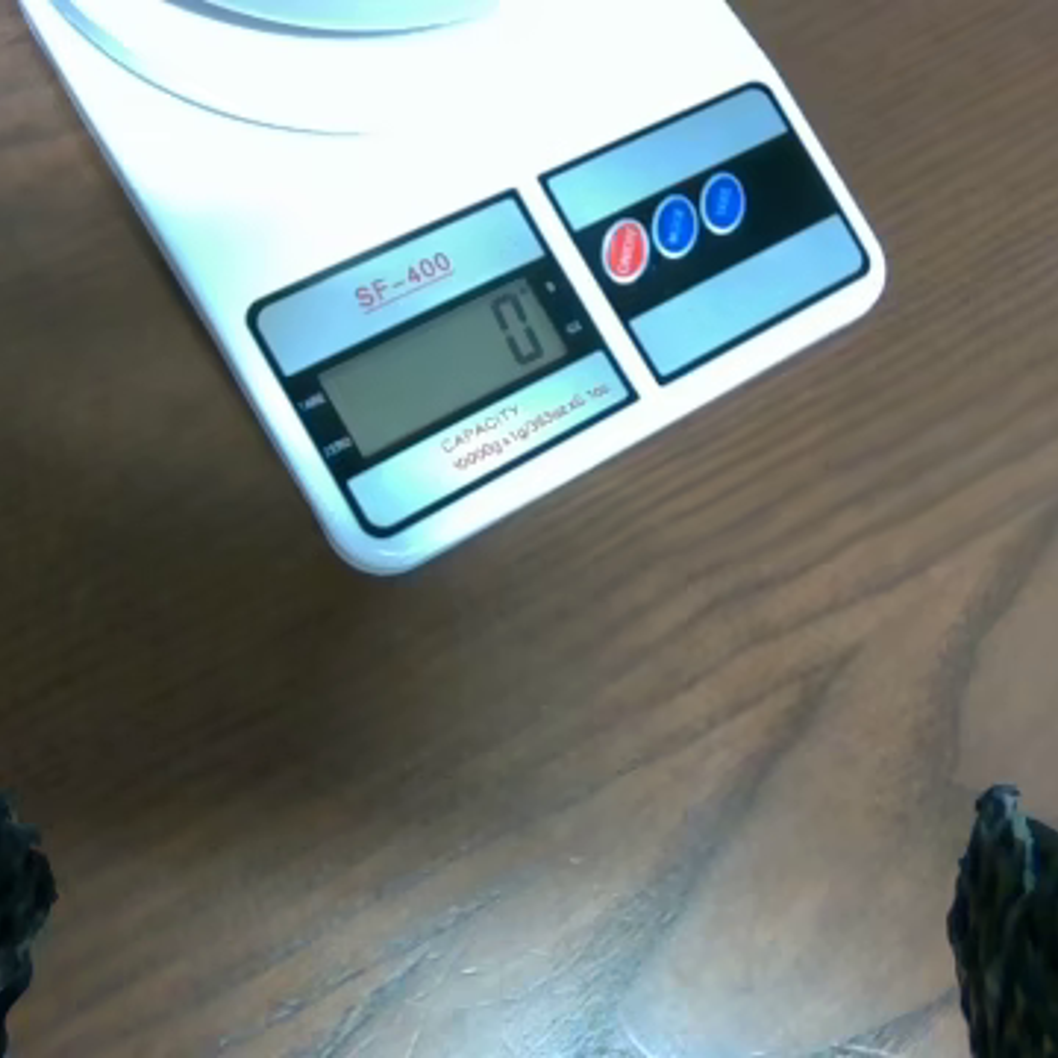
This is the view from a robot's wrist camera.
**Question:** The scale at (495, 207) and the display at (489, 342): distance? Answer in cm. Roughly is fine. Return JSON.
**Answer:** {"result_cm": 3}

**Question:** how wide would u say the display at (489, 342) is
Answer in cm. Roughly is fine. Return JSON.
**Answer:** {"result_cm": 2}

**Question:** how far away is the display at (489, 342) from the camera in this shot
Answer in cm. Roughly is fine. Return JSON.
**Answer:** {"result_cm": 21}

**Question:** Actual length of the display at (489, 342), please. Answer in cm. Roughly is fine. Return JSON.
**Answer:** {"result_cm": 5}

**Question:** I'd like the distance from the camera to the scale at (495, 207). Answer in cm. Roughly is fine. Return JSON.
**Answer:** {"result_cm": 21}

